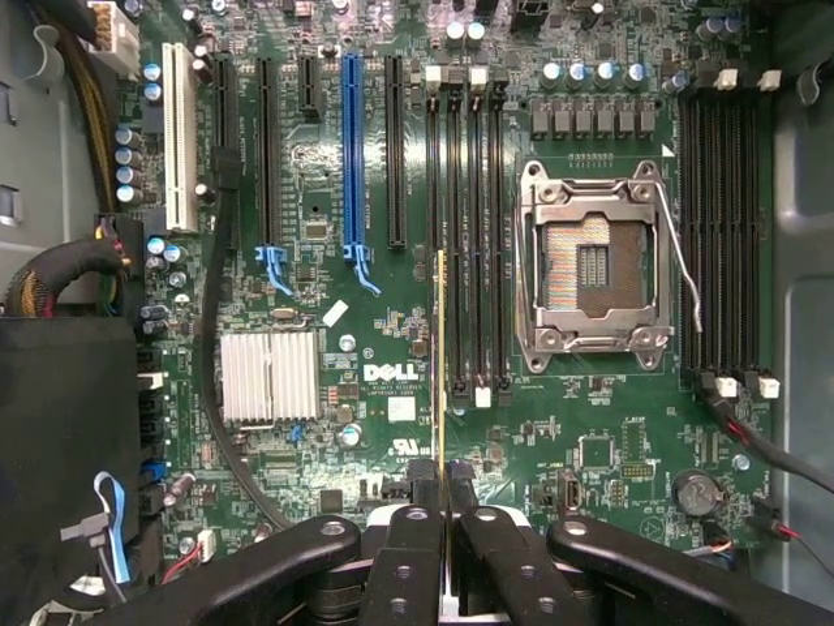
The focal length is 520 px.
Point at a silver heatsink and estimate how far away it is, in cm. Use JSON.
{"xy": [270, 371], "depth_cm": 24.6}
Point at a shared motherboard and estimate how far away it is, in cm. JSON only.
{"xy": [459, 281], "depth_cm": 25.0}
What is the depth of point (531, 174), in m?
0.251
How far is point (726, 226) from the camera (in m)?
0.249
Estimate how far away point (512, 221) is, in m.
0.251
